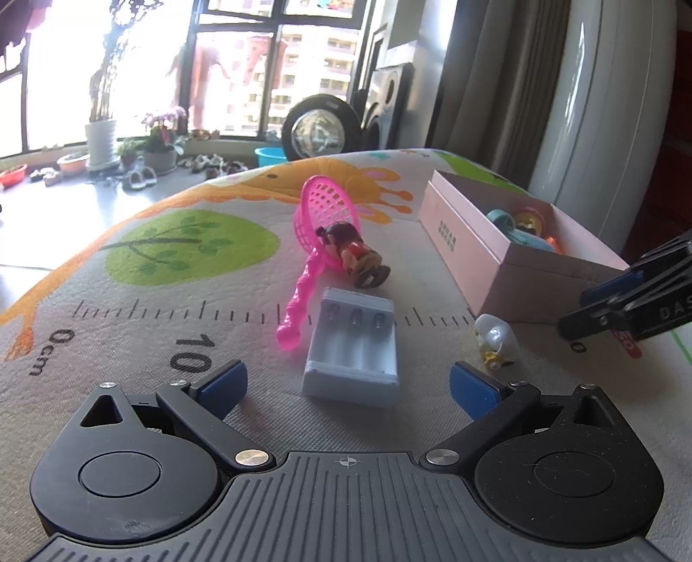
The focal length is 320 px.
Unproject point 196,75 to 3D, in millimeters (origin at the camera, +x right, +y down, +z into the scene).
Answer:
(-1242, -1722, 2019)

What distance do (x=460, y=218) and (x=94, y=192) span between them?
2.319 m

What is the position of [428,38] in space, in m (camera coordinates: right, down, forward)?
(0.270, -0.829, 0.826)

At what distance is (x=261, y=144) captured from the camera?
7.454 ft

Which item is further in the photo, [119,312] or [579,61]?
[579,61]

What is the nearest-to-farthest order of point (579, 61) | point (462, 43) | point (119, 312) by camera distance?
point (119, 312) < point (579, 61) < point (462, 43)

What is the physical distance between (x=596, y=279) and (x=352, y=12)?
8.099 ft

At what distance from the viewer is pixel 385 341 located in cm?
18.9

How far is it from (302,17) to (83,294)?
256.3 cm

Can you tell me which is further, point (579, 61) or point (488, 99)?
point (488, 99)

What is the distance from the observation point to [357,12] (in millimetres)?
1714

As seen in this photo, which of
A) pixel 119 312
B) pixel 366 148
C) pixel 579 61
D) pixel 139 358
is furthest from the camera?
pixel 366 148

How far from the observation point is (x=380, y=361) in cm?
17.6

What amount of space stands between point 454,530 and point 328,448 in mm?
107

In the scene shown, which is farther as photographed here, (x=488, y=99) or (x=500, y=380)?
(x=488, y=99)

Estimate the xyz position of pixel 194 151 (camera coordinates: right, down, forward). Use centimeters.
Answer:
(-121.0, -106.1, 219.6)

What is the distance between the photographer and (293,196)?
0.387 metres

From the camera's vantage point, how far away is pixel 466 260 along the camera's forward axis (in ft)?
0.881

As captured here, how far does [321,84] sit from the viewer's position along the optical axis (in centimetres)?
219.8

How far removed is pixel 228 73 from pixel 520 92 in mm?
2334

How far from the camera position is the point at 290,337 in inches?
7.01

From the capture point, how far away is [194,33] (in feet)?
5.783

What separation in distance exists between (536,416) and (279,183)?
0.397m
